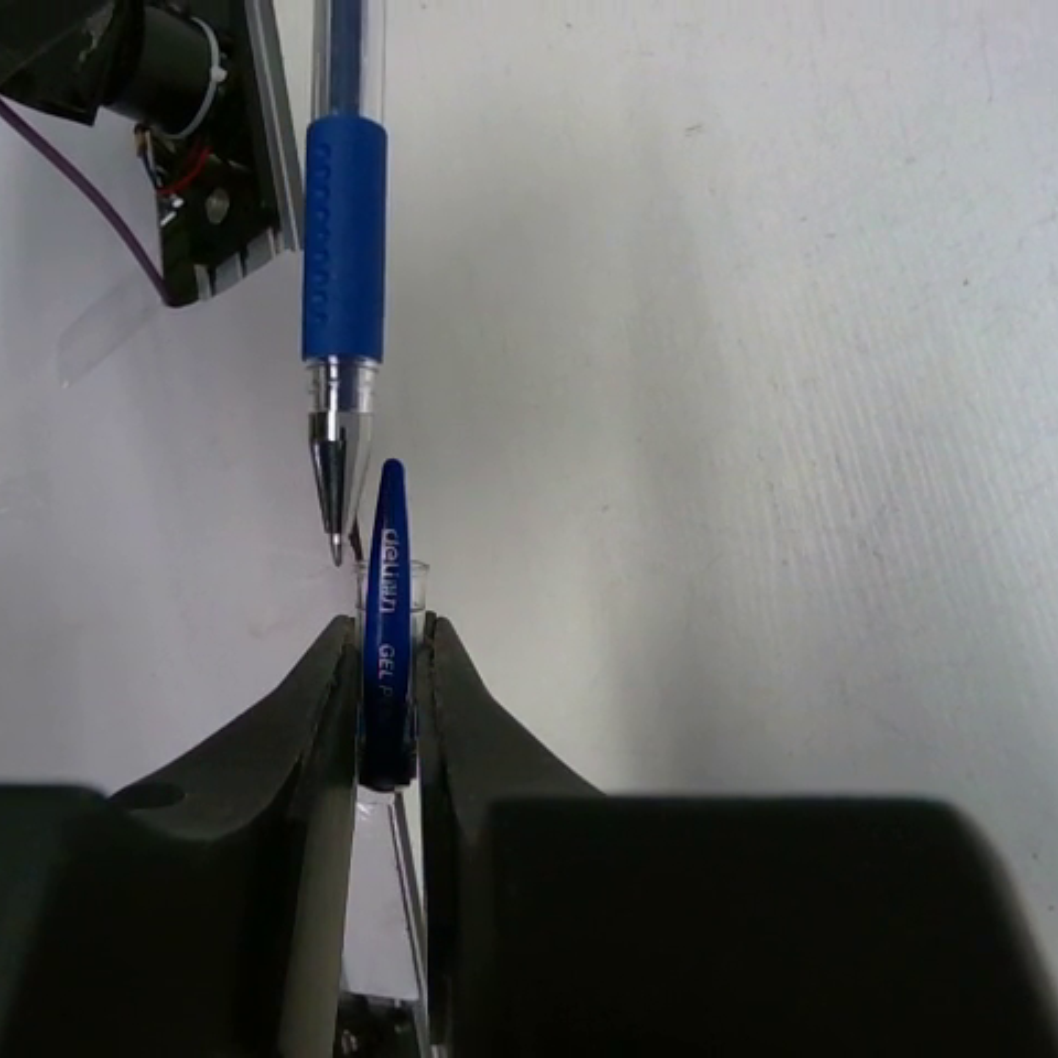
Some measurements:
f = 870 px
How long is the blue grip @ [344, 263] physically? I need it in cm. It measures roughly 2.9 centimeters.
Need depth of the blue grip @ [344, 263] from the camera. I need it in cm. 10.3 centimeters, roughly.
